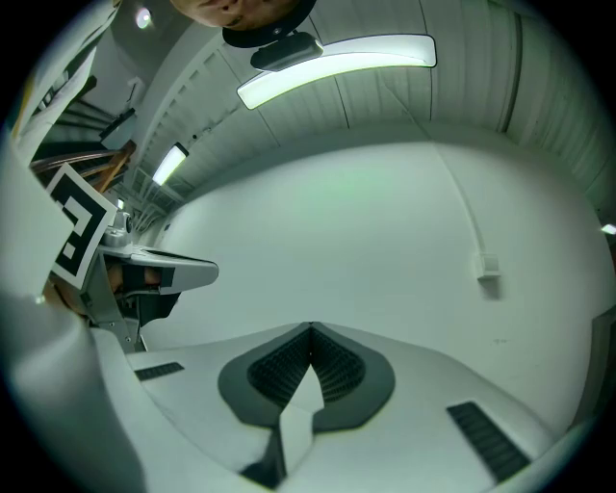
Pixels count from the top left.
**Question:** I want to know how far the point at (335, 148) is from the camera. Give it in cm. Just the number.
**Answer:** 91.7

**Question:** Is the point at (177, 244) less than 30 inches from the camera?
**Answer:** no

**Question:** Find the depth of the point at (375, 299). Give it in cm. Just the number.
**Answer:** 44.2

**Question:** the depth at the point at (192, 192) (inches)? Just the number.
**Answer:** 81.1

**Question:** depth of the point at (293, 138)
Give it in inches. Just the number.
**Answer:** 47.9

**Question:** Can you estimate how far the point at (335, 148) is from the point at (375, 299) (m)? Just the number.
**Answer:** 1.000

